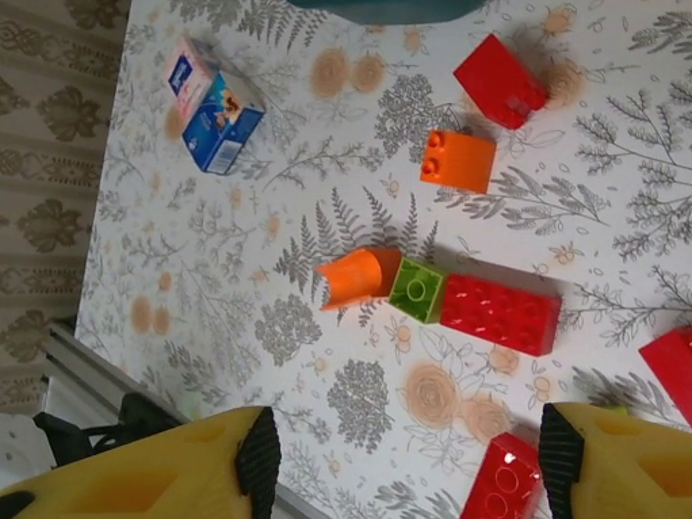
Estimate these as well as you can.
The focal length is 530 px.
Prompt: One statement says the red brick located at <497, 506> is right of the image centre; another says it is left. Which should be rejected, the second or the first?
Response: the second

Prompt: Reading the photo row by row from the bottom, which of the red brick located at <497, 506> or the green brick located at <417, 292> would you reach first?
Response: the red brick

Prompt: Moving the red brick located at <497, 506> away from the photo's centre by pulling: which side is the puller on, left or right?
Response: right

